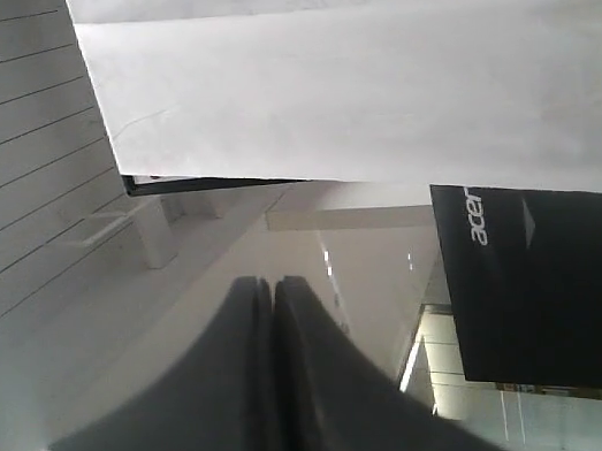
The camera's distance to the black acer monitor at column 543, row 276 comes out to 0.86 metres.
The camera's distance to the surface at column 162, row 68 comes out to 0.77 metres.
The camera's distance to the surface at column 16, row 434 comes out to 2.59 metres.
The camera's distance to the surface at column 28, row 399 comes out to 2.68 metres.
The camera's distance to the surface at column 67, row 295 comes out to 3.09 metres.
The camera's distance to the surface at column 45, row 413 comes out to 2.65 metres.
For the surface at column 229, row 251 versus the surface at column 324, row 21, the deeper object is the surface at column 229, row 251.
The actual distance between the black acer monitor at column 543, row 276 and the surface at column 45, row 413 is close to 2.49 metres.
